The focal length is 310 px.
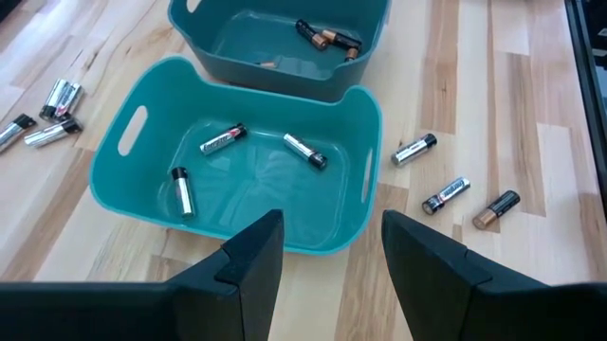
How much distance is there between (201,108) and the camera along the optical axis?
31.2cm

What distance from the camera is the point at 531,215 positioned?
29.0 centimetres

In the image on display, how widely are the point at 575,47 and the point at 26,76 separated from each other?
669mm

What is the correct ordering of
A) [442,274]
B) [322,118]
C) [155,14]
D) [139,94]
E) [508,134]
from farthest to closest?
[155,14], [508,134], [322,118], [139,94], [442,274]

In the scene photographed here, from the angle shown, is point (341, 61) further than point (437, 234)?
Yes

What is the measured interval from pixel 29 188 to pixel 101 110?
103 mm

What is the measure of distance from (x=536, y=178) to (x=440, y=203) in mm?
113

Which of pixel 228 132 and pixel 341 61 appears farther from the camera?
pixel 341 61

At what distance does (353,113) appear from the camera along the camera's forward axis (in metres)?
0.272

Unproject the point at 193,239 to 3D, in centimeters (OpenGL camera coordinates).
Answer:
(-10.3, -6.0, -28.0)

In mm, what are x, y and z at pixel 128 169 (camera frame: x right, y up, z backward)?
(-148, 4, -253)

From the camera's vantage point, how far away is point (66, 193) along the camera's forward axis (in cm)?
29.7

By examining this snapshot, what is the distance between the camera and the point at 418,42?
15.16 inches

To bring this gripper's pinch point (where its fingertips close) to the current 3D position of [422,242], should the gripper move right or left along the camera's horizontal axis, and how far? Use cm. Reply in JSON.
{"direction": "right", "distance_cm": 2.0}

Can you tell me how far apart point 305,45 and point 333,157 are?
158mm

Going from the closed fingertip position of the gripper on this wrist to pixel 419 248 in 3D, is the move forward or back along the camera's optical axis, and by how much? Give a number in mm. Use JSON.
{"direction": "back", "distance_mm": 33}

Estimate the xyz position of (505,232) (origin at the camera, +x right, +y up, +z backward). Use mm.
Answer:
(185, -55, -283)

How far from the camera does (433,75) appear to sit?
36.2 centimetres

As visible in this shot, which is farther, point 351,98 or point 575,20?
point 575,20

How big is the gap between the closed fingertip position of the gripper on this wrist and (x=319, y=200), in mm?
183

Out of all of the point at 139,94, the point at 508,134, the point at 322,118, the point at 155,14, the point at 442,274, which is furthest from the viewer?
the point at 155,14

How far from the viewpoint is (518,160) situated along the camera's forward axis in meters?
0.314

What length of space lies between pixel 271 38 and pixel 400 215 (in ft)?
1.128

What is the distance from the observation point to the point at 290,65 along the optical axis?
14.28 inches

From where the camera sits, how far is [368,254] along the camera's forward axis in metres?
0.275

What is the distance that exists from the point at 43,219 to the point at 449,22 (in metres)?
0.511

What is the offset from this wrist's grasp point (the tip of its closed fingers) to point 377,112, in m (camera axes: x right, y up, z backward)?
(0.045, 0.067, -0.130)
